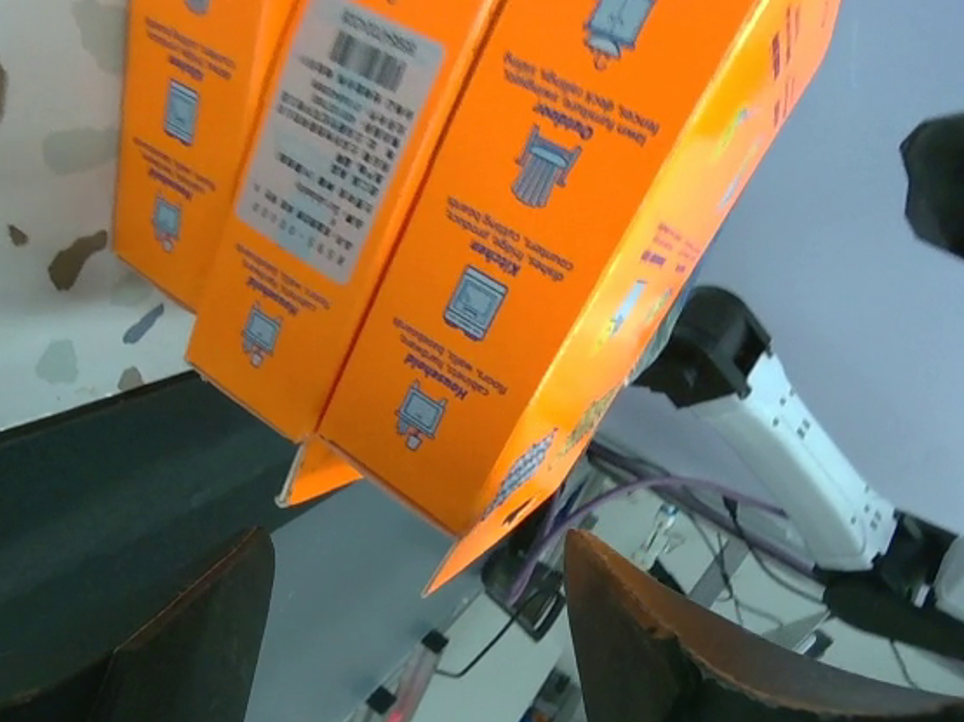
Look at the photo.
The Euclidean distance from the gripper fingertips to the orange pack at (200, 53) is 11.3 cm.
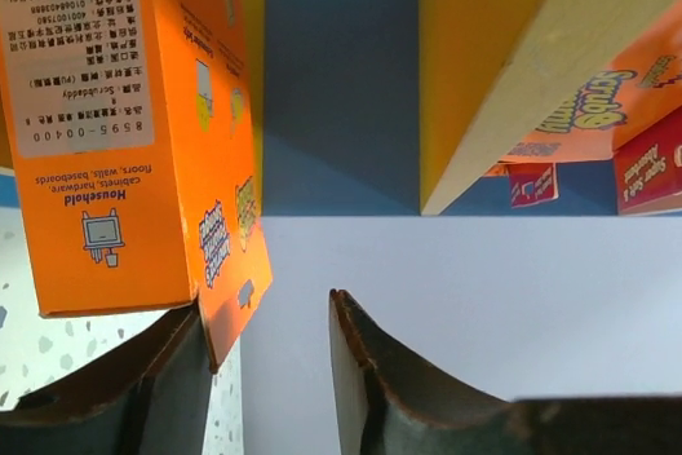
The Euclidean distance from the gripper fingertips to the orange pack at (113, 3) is 8.8 cm.
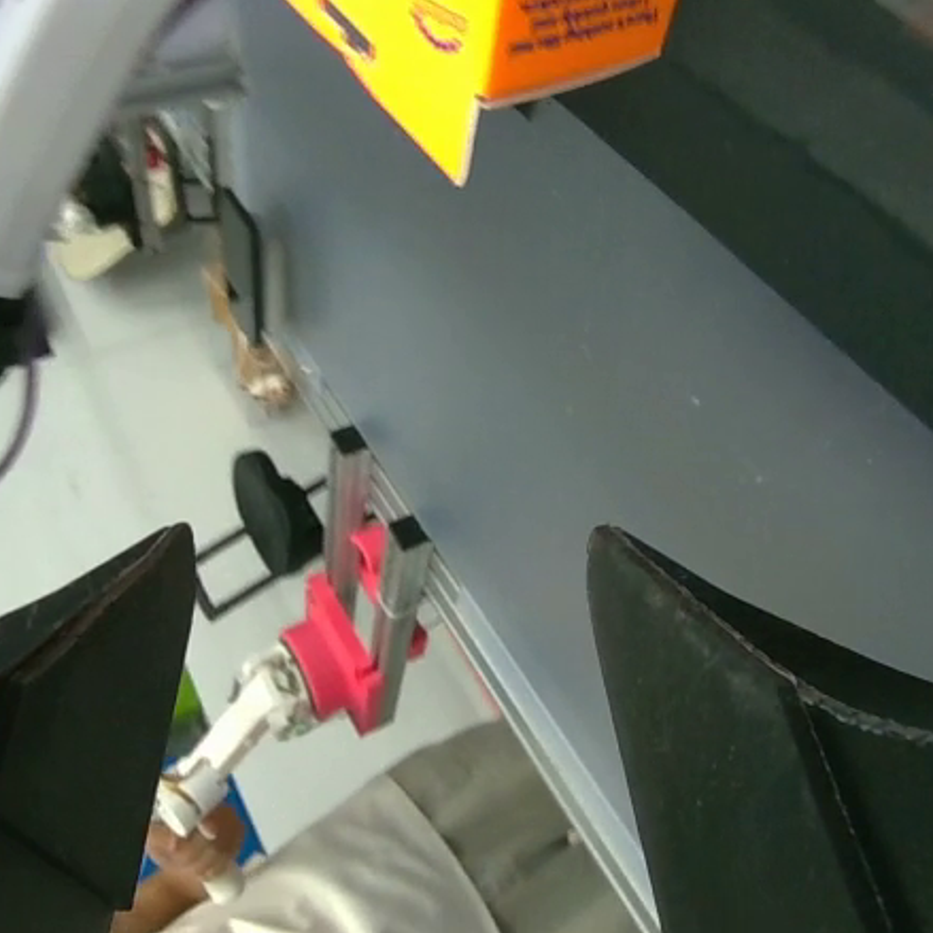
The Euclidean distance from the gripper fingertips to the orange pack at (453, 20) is 9.4 cm.
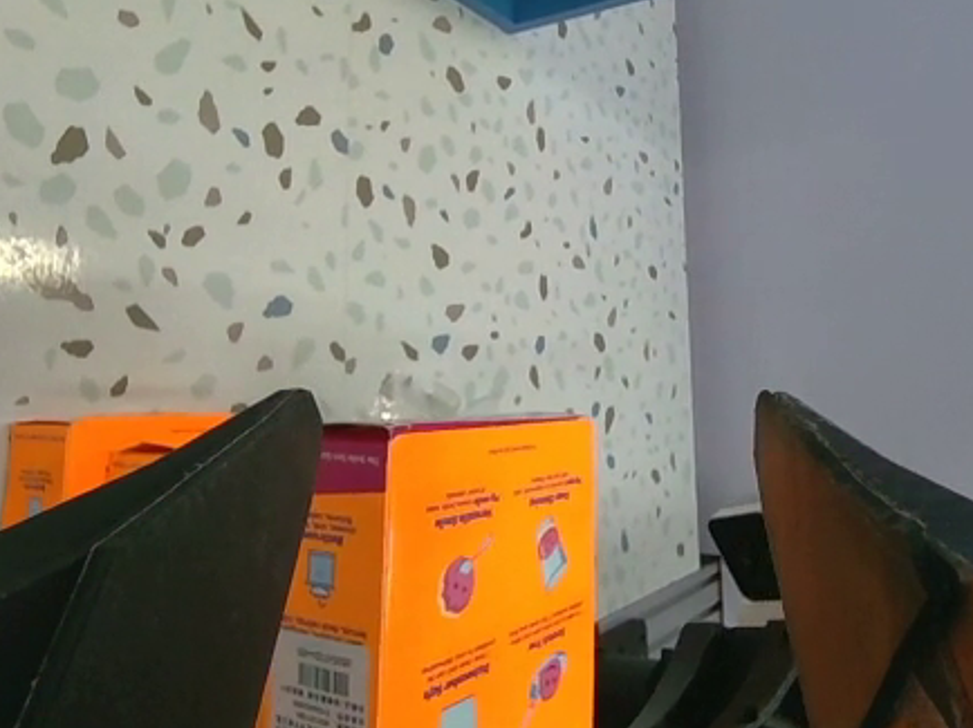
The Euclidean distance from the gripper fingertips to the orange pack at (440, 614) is 10.6 cm.
